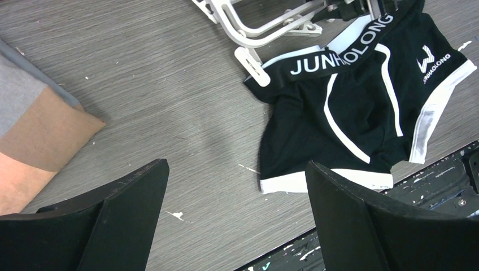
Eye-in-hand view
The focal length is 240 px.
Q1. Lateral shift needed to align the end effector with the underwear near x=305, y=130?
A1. That's 89 mm to the right.

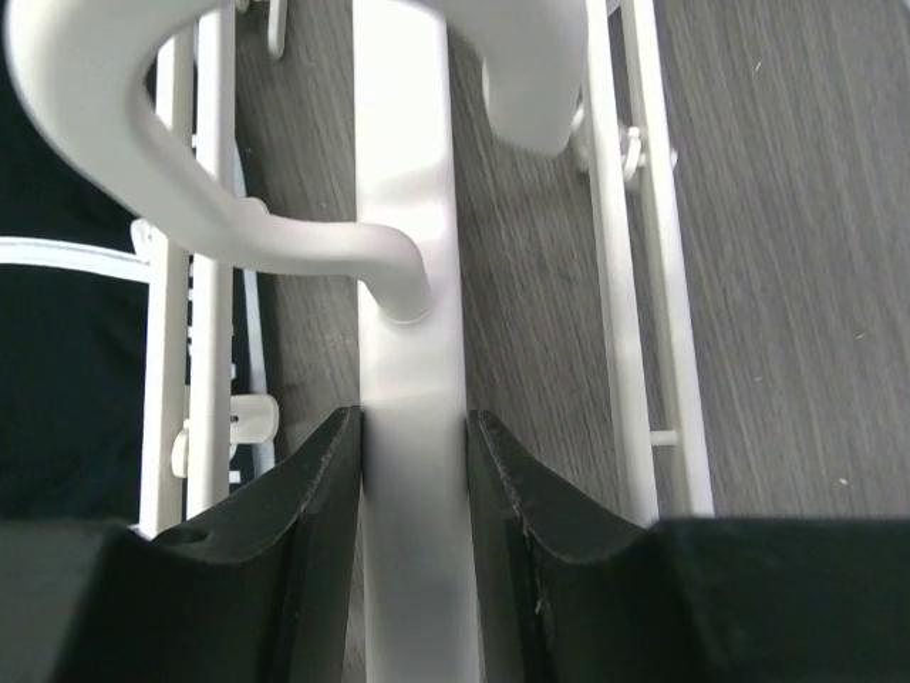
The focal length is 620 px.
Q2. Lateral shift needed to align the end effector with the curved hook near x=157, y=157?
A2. That's 29 mm to the left.

